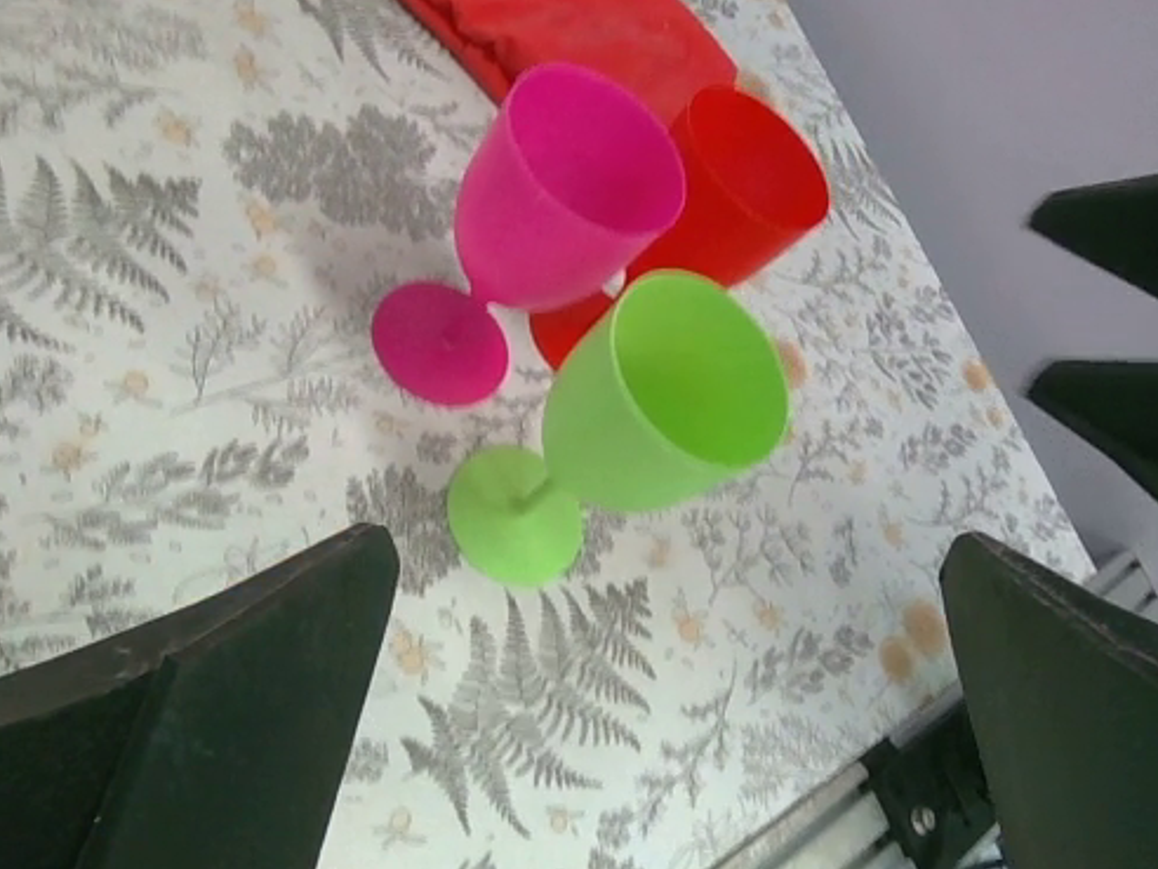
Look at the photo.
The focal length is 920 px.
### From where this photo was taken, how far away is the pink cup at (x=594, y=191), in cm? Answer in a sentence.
From the viewpoint of this photo, the pink cup at (x=594, y=191) is 41.8 cm away.

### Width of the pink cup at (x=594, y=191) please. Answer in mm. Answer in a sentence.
A grasp on the pink cup at (x=594, y=191) requires a jaw opening of about 75 mm.

